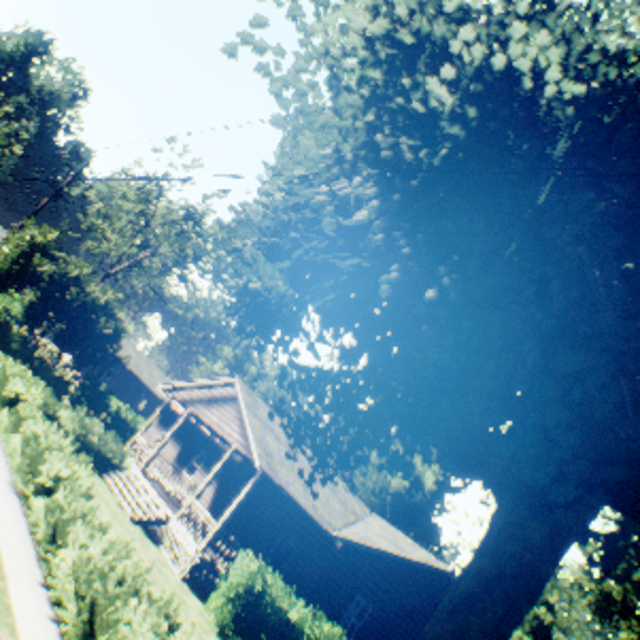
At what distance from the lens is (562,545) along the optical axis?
15.1 m

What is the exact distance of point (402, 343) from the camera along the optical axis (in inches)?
544

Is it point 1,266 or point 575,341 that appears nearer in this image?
point 575,341

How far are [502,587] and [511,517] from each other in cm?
137

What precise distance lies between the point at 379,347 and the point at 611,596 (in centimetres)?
4889

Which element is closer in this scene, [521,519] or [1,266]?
[521,519]

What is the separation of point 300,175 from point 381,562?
1861 cm

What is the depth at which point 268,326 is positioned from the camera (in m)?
16.1

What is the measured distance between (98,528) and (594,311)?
35.7 feet

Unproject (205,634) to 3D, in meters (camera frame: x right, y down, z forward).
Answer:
(-3.35, 8.66, 21.50)

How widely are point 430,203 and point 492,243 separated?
126 centimetres

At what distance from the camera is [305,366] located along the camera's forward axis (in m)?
17.8

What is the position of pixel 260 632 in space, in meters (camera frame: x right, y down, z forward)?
(-1.91, 9.29, 23.32)

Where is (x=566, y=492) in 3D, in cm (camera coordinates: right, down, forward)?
(392, 260, 1188)

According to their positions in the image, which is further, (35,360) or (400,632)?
(35,360)

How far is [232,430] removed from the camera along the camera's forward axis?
29444 millimetres

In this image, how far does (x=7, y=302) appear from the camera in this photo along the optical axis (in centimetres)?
6305

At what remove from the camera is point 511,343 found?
11.8 m

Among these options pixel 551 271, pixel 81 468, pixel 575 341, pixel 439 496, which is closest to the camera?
pixel 551 271

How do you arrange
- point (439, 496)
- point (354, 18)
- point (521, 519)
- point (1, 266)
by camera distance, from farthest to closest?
1. point (439, 496)
2. point (1, 266)
3. point (521, 519)
4. point (354, 18)

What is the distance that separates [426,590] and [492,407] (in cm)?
2119

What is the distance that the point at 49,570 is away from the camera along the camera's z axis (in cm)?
1320

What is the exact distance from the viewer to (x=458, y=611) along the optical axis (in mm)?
14252
